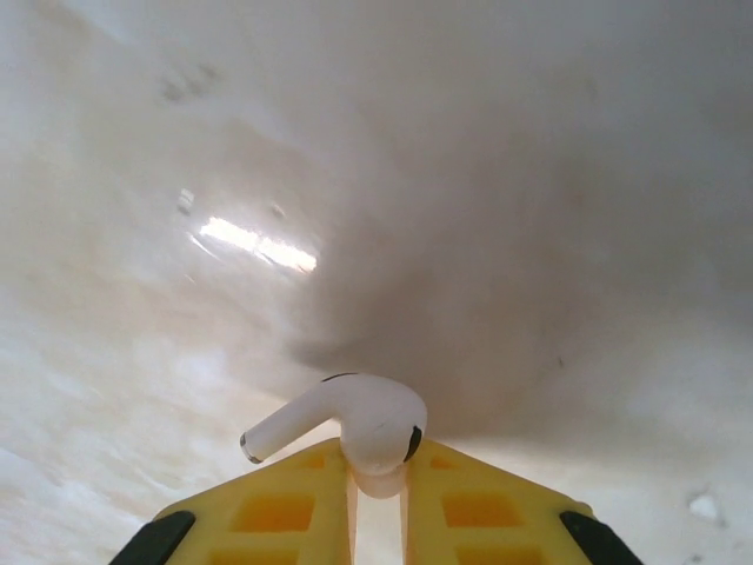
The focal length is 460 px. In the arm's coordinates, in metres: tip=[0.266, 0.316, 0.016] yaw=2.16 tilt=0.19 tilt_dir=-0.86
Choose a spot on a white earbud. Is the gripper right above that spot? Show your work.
White earbud: pixel (366, 421)
Going straight down, the gripper lands at: (379, 462)
Error right in the image ≈ -0.002 m
Error up in the image ≈ 0.016 m
Image right, in the arm's axes = (cos(yaw), sin(yaw)) = (cos(2.16), sin(2.16)) = (-0.556, 0.831)
Image up, in the arm's axes = (-sin(yaw), cos(yaw)) = (-0.831, -0.556)
Move = error right · image right + error up · image up = -0.002 · (-0.556, 0.831) + 0.016 · (-0.831, -0.556) = (-0.012, -0.011) m
Goal = tip + move = (0.266, 0.316) + (-0.012, -0.011) = (0.254, 0.305) m
Length of the move = √((-0.012)² + (-0.011)²) = 0.016 m
Lined up (within 0.02 m)? 0.016 < 0.02, so yes
